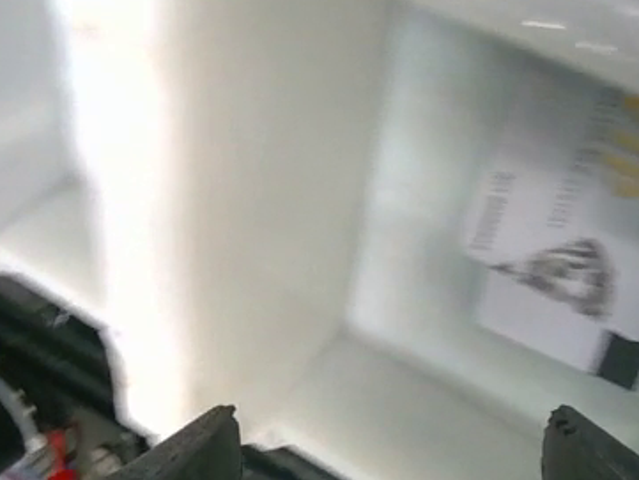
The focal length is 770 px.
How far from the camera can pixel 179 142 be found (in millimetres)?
140

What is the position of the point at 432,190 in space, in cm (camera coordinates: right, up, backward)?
(3.1, 1.3, -20.4)

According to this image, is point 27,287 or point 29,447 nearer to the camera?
point 27,287

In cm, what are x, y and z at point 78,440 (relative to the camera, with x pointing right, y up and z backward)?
(-13.4, -11.3, -43.5)

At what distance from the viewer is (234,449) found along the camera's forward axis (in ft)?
0.47

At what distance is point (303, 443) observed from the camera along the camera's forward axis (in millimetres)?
222

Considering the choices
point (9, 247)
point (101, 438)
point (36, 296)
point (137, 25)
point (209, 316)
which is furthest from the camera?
point (101, 438)

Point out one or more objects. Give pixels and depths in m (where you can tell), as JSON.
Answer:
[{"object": "clear compartment tray", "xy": [232, 172]}, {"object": "printed pale card", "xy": [569, 252], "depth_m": 0.189}]

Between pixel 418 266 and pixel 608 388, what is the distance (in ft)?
0.21

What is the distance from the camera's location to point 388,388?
23.5cm

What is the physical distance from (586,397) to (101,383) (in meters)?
0.26

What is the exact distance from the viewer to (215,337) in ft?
0.59

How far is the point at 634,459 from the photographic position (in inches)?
4.13

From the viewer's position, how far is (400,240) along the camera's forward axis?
0.721 ft

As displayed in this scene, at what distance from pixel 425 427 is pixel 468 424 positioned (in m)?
0.01

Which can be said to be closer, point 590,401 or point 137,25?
point 137,25

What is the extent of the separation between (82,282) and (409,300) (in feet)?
0.37

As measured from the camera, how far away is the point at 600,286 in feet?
0.62
